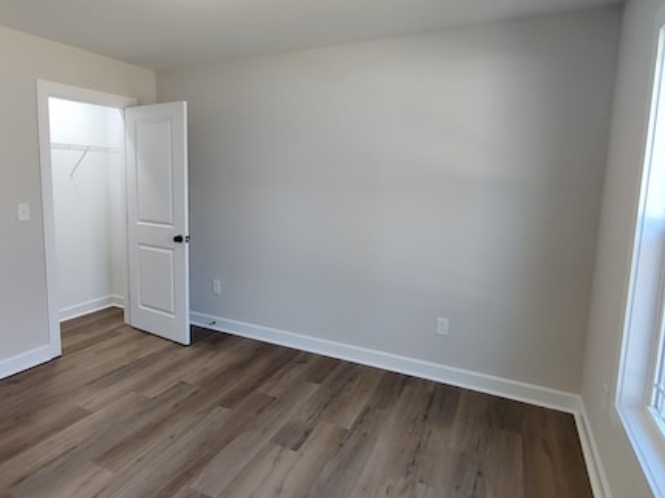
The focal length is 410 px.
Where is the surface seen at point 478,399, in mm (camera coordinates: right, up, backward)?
(943, -995, -2958)

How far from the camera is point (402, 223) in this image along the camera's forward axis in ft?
10.2

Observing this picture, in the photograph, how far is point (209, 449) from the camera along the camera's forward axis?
2227 mm

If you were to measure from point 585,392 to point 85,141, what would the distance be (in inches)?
183

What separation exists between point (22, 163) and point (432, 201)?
2.97 metres

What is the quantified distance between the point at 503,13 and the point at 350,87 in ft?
3.48

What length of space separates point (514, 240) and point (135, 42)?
120 inches

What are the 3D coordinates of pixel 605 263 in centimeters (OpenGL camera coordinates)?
(144, -7, -244)

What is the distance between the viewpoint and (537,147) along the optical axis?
2.72 metres

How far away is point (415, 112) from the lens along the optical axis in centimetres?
294

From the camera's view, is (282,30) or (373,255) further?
(373,255)

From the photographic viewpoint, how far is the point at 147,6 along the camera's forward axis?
7.39 ft

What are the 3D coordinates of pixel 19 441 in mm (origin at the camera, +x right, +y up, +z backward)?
(-1746, -1067, -2135)

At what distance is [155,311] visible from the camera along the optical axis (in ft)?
11.9

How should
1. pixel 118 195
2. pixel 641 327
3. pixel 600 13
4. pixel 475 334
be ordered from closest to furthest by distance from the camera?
pixel 641 327 → pixel 600 13 → pixel 475 334 → pixel 118 195

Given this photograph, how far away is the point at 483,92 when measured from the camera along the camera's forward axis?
2770mm

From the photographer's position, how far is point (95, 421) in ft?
7.77

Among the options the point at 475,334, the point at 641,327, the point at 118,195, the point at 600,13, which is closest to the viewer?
the point at 641,327

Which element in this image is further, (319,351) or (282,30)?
(319,351)

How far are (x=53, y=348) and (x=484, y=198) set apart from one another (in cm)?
341

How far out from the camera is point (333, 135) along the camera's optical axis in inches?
126

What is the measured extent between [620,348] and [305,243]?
6.96ft

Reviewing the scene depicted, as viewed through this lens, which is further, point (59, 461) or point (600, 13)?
point (600, 13)
